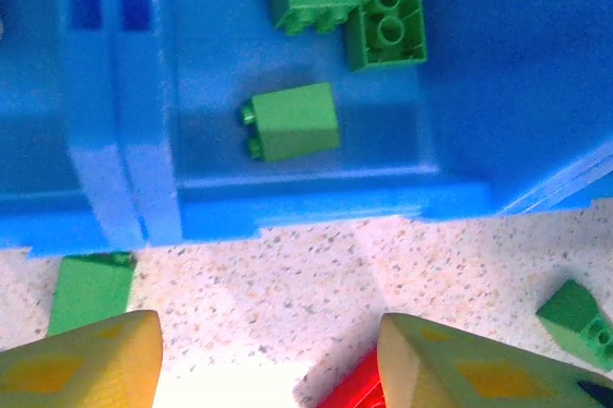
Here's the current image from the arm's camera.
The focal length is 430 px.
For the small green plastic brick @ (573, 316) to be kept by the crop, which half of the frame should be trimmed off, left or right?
left
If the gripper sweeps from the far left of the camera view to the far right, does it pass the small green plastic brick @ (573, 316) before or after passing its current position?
after
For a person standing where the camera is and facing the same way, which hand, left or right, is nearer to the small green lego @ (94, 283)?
left
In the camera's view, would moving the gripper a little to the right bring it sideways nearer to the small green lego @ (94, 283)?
no
